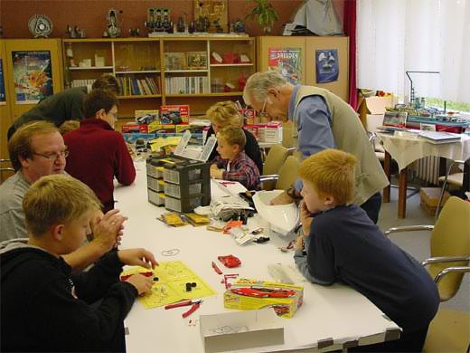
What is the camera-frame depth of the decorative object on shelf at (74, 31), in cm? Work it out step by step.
Edge pixels: (66, 32), (85, 33)
True span across the view ≈ 25.3 cm
Span in the image = √((85 - 66)² + (33 - 32)²) = 19 px
Focal length ≈ 510 px
Depth = focal length × true span / span in the image = 510 × 25.3 / 19 = 679.1 cm
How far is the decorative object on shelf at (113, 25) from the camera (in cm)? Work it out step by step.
Edge pixels: (113, 9), (113, 38)
True span across the view ≈ 38.8 cm
Span in the image = 38 - 9 = 29 px
Depth = focal length × true span / span in the image = 510 × 38.8 / 29 = 682.3 cm
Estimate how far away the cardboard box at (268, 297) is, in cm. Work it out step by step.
Edge pixels: (223, 292), (302, 303)
True span across the view ≈ 25.0 cm
Span in the image = √((302 - 223)² + (303 - 292)²) = 80 px
Depth = focal length × true span / span in the image = 510 × 25.0 / 80 = 159.4 cm
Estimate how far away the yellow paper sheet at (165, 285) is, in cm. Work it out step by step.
Edge pixels: (121, 274), (214, 293)
True span across the view ≈ 33.5 cm
Span in the image = √((214 - 121)² + (293 - 274)²) = 95 px
Depth = focal length × true span / span in the image = 510 × 33.5 / 95 = 179.8 cm
